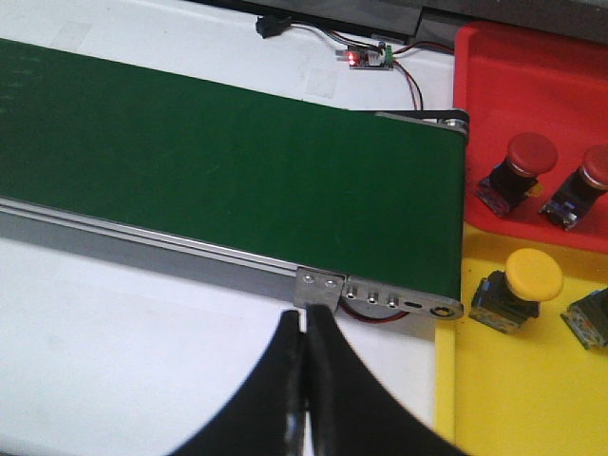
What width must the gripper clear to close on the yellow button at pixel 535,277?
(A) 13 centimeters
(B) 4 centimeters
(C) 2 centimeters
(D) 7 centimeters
B
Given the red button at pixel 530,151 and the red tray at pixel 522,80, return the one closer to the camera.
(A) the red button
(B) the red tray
A
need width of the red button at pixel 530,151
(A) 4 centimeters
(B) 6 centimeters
A
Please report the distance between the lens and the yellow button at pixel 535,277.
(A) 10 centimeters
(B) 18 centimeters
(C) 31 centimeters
C
